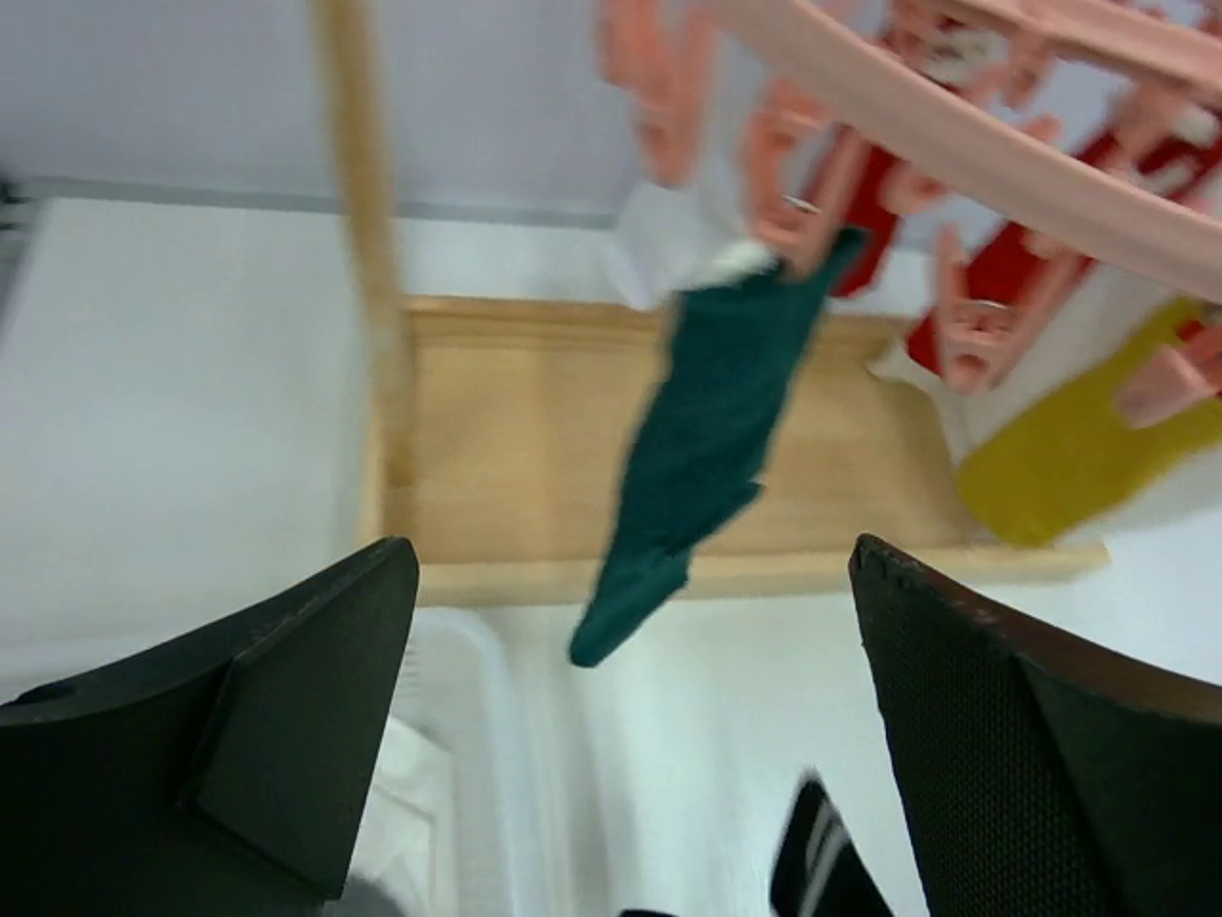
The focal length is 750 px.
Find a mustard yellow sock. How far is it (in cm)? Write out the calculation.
Position in the image: (1066, 463)
Edge pixels: (1066, 382), (1144, 486)
Size in the image = sqrt((1144 - 1066)^2 + (486 - 382)^2) = 130 px
Physical size ≈ 7.4 cm
Distance from the camera = focal length * physical size / size in the image = 750 * 7.4 / 130 = 42.7 cm
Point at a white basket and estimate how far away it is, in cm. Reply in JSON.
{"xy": [455, 692], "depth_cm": 45.1}
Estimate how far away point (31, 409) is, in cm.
53.5
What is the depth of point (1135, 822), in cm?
6.4
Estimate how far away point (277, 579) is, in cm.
51.2
